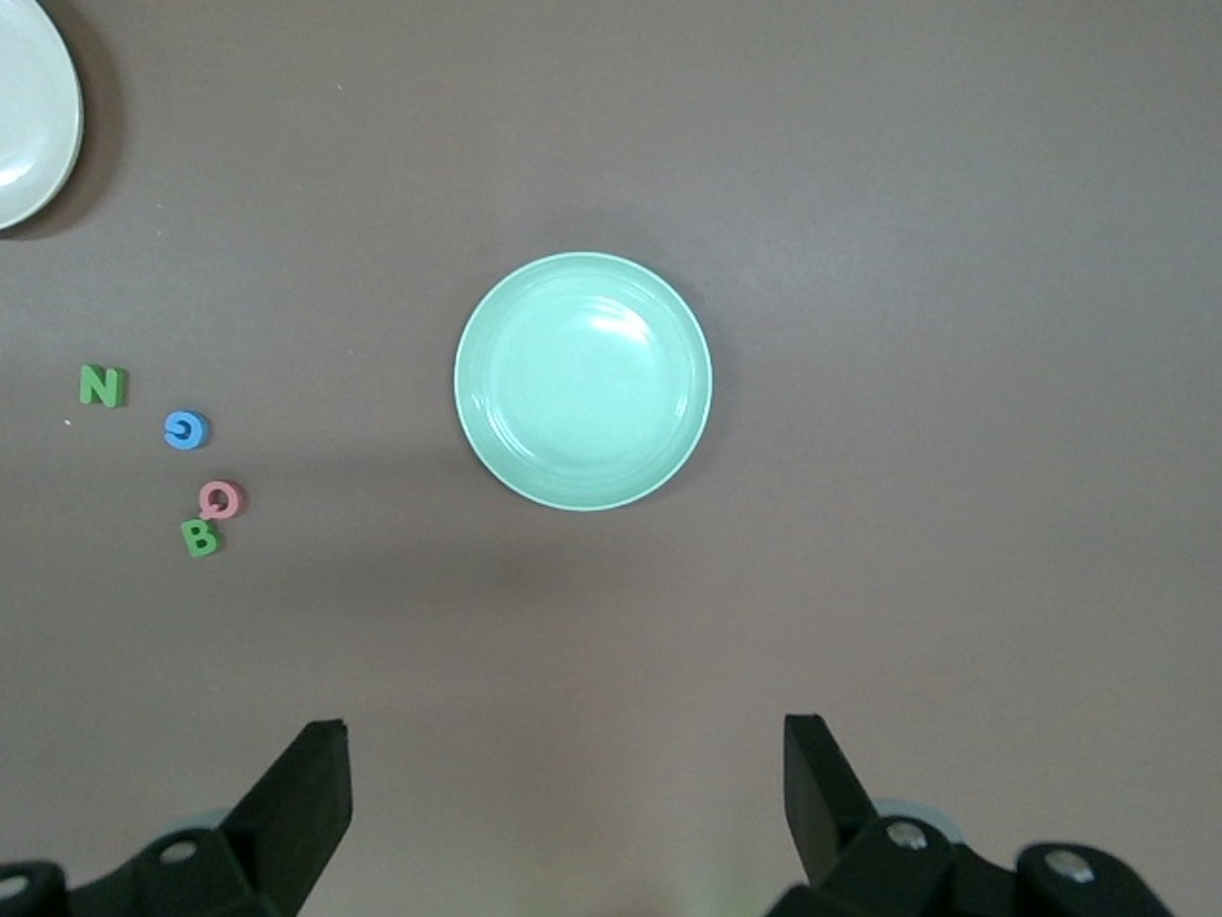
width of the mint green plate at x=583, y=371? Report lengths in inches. About 7.8 inches.
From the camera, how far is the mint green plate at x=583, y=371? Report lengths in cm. About 58.8 centimetres.
